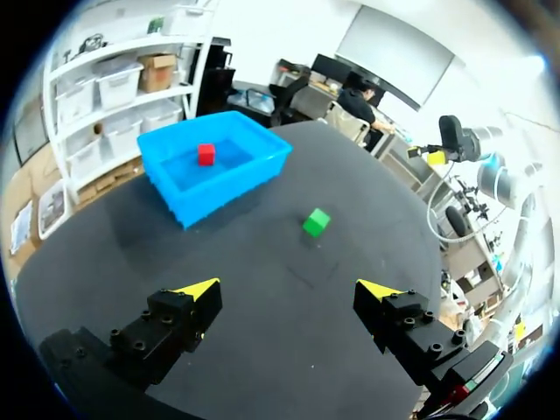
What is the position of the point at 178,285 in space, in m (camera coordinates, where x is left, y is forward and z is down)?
(0.127, 0.177, 0.083)

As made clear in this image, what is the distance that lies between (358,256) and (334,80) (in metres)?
3.107

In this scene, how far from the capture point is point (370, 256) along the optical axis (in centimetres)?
32.8

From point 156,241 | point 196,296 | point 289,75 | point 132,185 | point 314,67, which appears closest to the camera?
point 196,296

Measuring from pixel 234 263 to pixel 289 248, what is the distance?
86mm

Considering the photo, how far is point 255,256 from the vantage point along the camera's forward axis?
9.57 inches

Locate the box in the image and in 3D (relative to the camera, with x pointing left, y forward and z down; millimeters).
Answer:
(220, 187), at (90, 231, -35)

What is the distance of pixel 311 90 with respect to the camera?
2.580m

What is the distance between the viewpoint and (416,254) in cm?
40.2

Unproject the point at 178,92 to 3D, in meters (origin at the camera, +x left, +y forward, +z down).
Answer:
(0.767, 0.909, -0.851)

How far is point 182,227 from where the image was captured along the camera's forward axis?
0.741ft

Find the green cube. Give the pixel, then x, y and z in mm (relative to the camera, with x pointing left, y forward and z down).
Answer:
(315,221), at (-43, 289, 12)

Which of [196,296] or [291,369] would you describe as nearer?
[196,296]

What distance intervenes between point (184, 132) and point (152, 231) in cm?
18.7

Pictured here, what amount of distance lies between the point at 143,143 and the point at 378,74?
3.341 metres

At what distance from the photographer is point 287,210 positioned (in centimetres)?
32.2

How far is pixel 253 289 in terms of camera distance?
8.39 inches

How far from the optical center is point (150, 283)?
0.161 meters

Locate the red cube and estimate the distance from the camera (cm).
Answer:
[206, 155], 29.2 cm

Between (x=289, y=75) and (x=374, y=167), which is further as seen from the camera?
(x=289, y=75)
